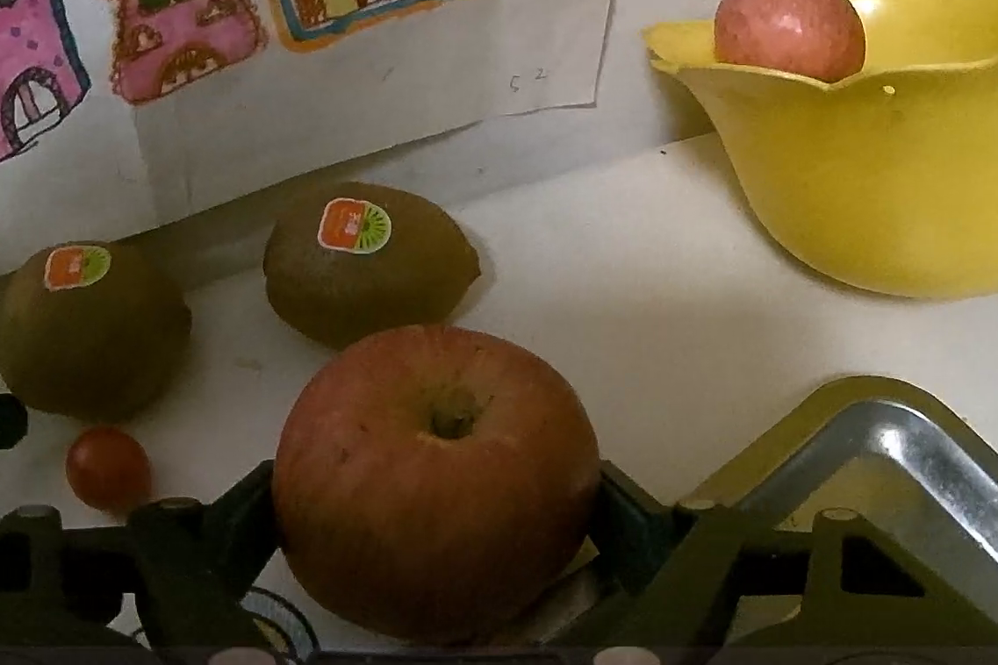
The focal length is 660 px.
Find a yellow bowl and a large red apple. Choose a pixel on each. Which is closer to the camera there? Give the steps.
Yellow bowl: at (962, 166), depth ≈ 12.9 cm
Large red apple: at (435, 479), depth ≈ 10.6 cm
Depths: 10.6 < 12.9
Answer: large red apple
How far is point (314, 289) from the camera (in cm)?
19.1
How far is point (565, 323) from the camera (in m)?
0.217
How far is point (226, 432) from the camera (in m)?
0.191
